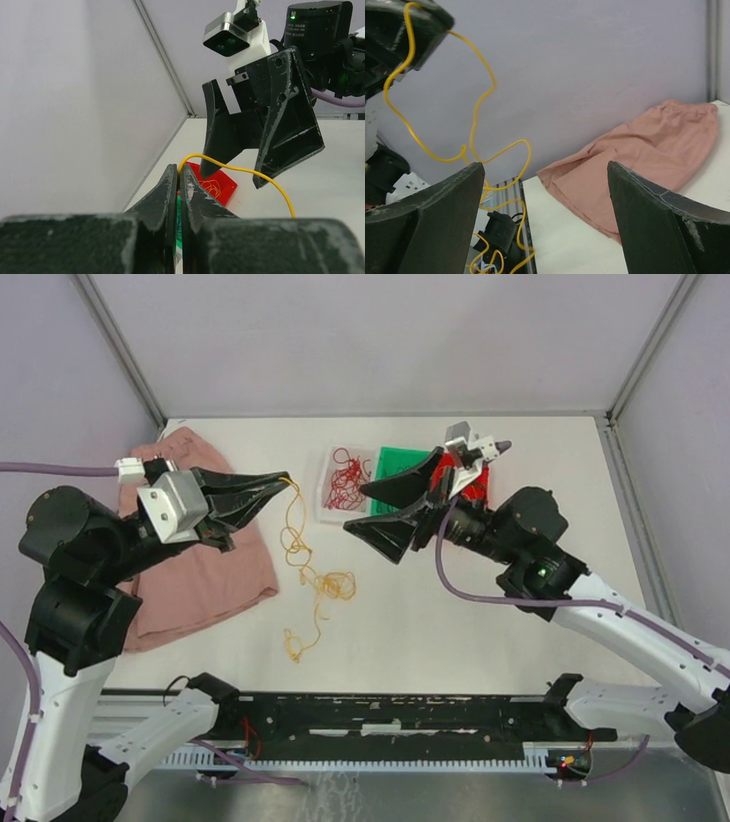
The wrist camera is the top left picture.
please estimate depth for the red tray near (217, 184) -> ~75 centimeters
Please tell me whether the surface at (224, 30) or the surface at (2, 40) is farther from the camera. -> The surface at (2, 40)
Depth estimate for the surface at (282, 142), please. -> ~23 centimeters
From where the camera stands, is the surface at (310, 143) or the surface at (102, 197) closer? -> The surface at (310, 143)
